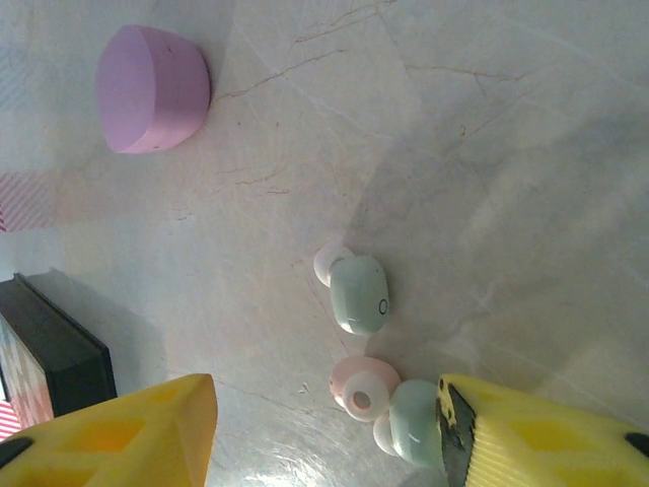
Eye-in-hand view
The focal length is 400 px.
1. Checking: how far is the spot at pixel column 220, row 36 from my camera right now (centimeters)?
I'd estimate 14.1 centimeters.
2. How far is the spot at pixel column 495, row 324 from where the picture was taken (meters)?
0.092 meters from the camera.
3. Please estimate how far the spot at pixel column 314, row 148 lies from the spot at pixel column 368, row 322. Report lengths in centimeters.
My estimate is 5.4 centimeters.
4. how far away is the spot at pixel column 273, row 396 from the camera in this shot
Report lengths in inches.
It's about 6.4 inches away.
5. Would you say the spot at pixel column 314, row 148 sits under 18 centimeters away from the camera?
yes
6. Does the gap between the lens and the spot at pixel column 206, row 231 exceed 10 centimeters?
yes
